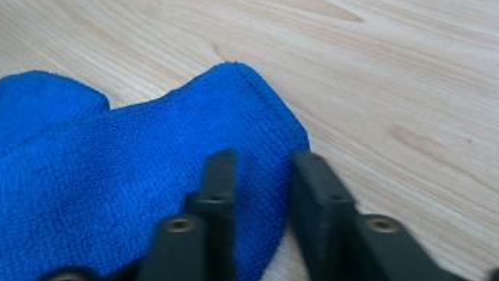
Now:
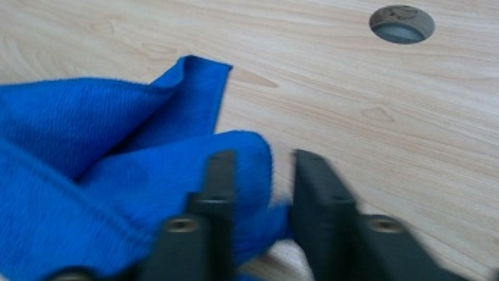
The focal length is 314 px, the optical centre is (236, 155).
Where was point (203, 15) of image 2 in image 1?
out of view
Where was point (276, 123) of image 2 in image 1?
[367, 74]
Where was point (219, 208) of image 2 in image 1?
on the gripper
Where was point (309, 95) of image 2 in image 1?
[414, 37]
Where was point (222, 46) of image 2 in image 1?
out of view
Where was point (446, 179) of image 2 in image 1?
out of view
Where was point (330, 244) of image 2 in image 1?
on the gripper
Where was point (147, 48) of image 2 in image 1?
out of view
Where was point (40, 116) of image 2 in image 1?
moved
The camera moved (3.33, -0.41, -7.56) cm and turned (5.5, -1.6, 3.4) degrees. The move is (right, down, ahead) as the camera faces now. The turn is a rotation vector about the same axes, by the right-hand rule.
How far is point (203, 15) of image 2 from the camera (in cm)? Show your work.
Same point in image 1: out of view, so can't triangulate
Estimated depth ≈ 29.3 cm
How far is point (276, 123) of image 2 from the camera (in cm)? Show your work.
Same point in image 1: (367, 74)
Lens distortion: small
With the camera's turn undone = (367, 74) rotated by (-5.5, 1.6, -3.4) degrees = (370, 97)
Disparity in x = 370 − 276 = 94 px
Pixels from centre = 370 − 236 = 134 px
Depth = (focal length × move right − pixels from centre × move ahead) ÷ disparity = (314 × 3.33 − 134 × (-7.56)) ÷ 94 = (1045.62 − (-1013.04)) ÷ 94 = 2058.66 ÷ 94 = 21.9 cm
